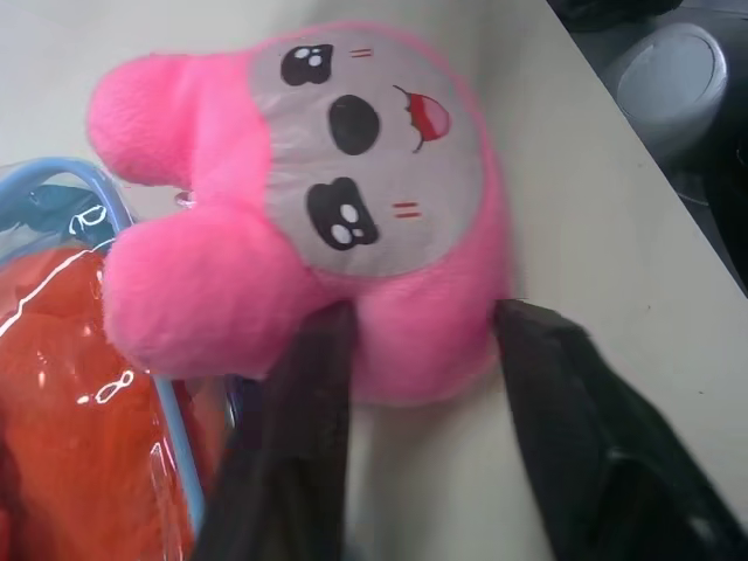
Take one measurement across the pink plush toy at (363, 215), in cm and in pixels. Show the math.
True size: about 8.2 cm
Endpoints: (120, 236), (503, 203)
Apparent size = sqrt((503 - 120)^2 + (236 - 203)^2) = 384 px
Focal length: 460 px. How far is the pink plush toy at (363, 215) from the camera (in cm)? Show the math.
Distance = focal length * true size / apparent size = 460 * 8.2 / 384 = 9.8 cm
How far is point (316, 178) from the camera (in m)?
0.10
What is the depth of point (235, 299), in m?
0.09
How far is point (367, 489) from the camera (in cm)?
11.8
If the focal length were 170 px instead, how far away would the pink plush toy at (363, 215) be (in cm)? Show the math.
Distance = focal length * true size / apparent size = 170 * 8.2 / 384 = 3.6 cm
